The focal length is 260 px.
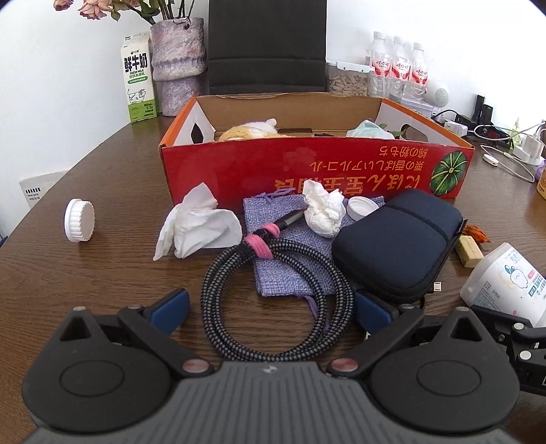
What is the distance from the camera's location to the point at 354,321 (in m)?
0.14

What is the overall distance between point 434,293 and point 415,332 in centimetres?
10.0

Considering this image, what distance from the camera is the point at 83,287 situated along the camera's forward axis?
0.516ft

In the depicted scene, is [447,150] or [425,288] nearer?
[425,288]

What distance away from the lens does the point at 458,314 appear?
2.98 inches

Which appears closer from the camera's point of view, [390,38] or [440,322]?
[440,322]

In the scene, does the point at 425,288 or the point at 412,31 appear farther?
the point at 412,31

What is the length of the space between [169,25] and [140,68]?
0.13 metres

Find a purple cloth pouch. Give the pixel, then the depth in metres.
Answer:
(290,252), 0.172 metres

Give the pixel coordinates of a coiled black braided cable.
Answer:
(273,297)

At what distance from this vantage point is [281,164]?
197mm

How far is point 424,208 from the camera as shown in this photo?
0.18 meters

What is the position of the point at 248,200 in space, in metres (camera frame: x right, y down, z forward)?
(-0.018, -0.022, 0.204)

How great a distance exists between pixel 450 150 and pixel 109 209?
36.9 cm

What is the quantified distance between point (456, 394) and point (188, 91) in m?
0.63

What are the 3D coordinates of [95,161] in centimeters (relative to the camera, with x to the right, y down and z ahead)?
(-30.0, -11.4, 35.0)

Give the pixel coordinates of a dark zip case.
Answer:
(396, 246)

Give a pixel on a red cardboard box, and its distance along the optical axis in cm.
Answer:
(307, 167), 20.3 cm

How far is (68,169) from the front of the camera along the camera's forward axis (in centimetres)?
70.8

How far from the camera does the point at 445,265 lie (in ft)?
0.58

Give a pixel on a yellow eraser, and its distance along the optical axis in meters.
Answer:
(470, 251), 0.171 meters

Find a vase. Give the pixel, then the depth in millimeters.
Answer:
[179, 65], 445 millimeters

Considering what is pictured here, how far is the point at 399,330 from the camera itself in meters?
0.07
